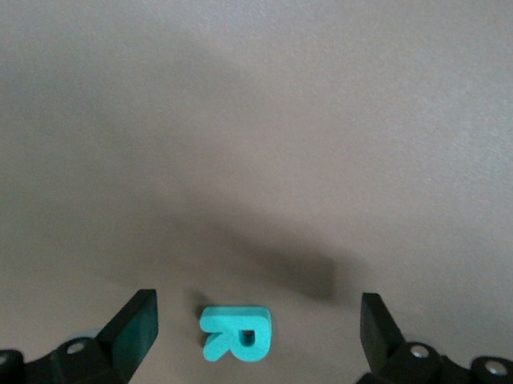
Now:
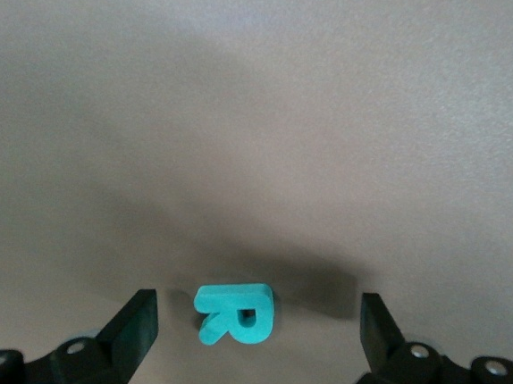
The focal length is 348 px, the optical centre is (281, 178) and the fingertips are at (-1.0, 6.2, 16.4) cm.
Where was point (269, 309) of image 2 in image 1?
[267, 330]
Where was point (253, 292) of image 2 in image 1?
[253, 315]
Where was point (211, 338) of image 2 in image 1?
[214, 355]
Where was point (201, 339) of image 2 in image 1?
[205, 356]
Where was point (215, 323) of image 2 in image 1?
[218, 342]
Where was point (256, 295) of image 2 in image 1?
[255, 317]
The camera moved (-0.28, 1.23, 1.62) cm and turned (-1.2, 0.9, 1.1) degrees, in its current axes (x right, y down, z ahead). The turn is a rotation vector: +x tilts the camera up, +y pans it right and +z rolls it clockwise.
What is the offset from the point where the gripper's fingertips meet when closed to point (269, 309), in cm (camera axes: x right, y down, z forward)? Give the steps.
Match in image 1: (267, 330)
Lens distortion: small
Corrected for the turn = (267, 330) rotated by (1.2, -0.9, -1.1) degrees = (264, 322)
Shift in y = 322 - 309 = 13 px
Pixels from centre = 322 - 178 = 144 px
Depth = (focal length * move down - pixels from centre * move ahead) / shift = (348 * 1.23 - 144 * 1.62) / 13 = (428.04 - 233.28) / 13 = 194.76 / 13 = 15.0 cm
Right of the camera = (x - centre x) * depth / focal length = (269 - 281) * 15.0 / 348 = -0.5 cm
Down from the camera = (y - centre y) * depth / focal length = (309 - 178) * 15.0 / 348 = 5.6 cm
From the fingertips = (right, down, depth) - fingertips = (-0.5, 5.6, 15.0) - (-1.0, 6.2, 16.4) = (0.5, -0.6, -1.4) cm
Would the fingertips close on that exact spot? yes
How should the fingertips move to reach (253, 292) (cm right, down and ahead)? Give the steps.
Match in image 1: (253, 315)
Lens distortion: small, but there's too little parallax to triangulate reliably
Estimated depth ~ 14.6 cm
Right of the camera = (x - centre x) * depth / focal length = (253 - 281) * 14.6 / 348 = -1.2 cm
Down from the camera = (y - centre y) * depth / focal length = (292 - 178) * 14.6 / 348 = 4.8 cm
From the fingertips = (right, down, depth) - fingertips = (-1.2, 4.8, 14.6) - (-1.0, 6.2, 16.4) = (-0.2, -1.4, -1.8) cm
Would the fingertips close on that exact spot? maybe
